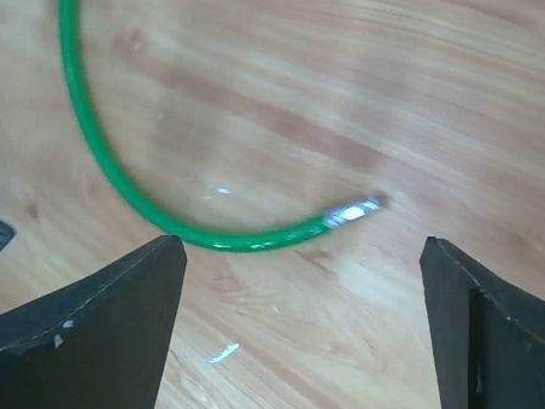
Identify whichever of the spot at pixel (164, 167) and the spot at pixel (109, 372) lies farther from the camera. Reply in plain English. Between the spot at pixel (164, 167) and the spot at pixel (109, 372), the object deeper in the scene is the spot at pixel (164, 167).
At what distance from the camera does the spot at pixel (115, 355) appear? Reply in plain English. The depth at the spot at pixel (115, 355) is 4.2 in.
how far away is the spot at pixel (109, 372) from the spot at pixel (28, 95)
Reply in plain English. The straight-line distance between the spot at pixel (28, 95) and the spot at pixel (109, 372) is 14.9 in.
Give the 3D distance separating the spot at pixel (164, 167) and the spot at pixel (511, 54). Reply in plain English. The vector from the spot at pixel (164, 167) to the spot at pixel (511, 54) has a length of 8.8 in.
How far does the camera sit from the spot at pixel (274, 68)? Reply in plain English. Seen from the camera, the spot at pixel (274, 68) lies at a depth of 11.7 in.
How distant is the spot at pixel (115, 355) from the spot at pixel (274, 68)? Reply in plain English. The straight-line distance between the spot at pixel (274, 68) and the spot at pixel (115, 355) is 8.7 in.
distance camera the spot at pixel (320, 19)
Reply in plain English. The camera is separated from the spot at pixel (320, 19) by 10.9 in.
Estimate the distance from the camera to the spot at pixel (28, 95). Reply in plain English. The spot at pixel (28, 95) sits 16.7 in from the camera.
